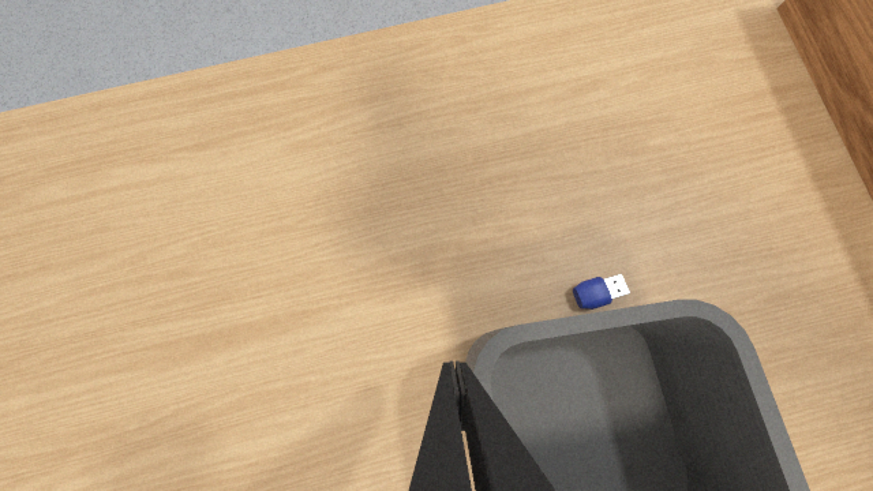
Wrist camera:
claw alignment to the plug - Right by 8.8 centimeters and up by 1.6 centimeters.
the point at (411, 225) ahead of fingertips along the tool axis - 9.7 centimeters.
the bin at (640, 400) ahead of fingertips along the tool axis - 4.8 centimeters.
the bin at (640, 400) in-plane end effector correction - Right by 10.5 centimeters and down by 4.0 centimeters.
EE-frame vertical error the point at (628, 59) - Up by 16.9 centimeters.
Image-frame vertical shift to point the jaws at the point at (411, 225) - Up.
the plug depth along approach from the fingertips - 6.4 centimeters.
